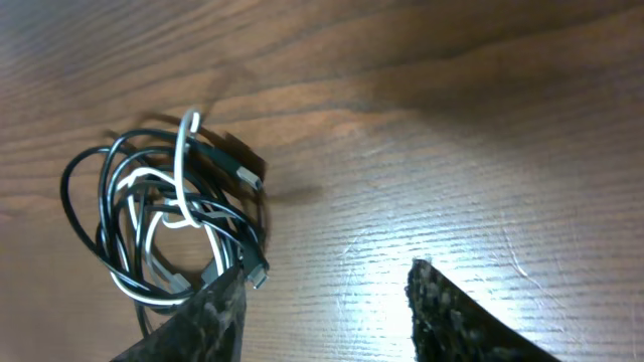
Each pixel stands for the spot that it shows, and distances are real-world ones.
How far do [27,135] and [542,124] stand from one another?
1.192 ft

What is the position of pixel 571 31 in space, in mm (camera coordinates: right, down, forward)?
(96, -57, 124)

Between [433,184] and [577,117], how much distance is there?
61 millimetres

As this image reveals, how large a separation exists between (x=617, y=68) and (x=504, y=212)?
6.7 centimetres

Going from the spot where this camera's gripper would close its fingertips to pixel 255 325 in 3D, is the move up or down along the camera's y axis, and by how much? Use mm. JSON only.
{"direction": "down", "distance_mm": 60}

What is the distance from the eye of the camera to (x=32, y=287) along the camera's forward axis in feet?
1.030

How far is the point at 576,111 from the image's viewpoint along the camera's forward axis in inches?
5.01

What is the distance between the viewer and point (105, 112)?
230mm

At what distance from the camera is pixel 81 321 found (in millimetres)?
292

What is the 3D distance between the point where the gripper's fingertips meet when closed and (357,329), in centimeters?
10.4

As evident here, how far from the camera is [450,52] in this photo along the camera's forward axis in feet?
0.462

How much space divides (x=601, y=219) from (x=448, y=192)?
5.9 cm

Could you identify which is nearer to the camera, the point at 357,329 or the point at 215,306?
the point at 215,306

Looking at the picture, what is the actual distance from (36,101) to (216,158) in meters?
0.188

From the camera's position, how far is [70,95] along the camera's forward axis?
241mm

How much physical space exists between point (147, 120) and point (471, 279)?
214 mm

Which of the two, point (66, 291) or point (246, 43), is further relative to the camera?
point (66, 291)

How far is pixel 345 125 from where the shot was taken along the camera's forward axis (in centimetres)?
16.5

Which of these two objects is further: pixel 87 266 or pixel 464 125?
pixel 87 266

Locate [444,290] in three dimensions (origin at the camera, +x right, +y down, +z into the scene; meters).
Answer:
(0.029, 0.026, 0.075)

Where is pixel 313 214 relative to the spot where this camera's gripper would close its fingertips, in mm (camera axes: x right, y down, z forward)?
(-3, -15, 86)

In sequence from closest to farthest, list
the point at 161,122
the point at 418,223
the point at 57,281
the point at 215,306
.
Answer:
the point at 215,306 < the point at 418,223 < the point at 161,122 < the point at 57,281

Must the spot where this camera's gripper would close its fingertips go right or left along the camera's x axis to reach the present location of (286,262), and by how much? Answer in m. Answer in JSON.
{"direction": "left", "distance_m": 0.019}

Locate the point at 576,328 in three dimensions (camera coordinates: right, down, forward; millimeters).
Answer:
(112, 65, 141)

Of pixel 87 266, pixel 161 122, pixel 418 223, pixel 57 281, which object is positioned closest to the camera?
pixel 418 223

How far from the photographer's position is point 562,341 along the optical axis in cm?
14.4

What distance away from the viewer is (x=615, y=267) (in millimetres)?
132
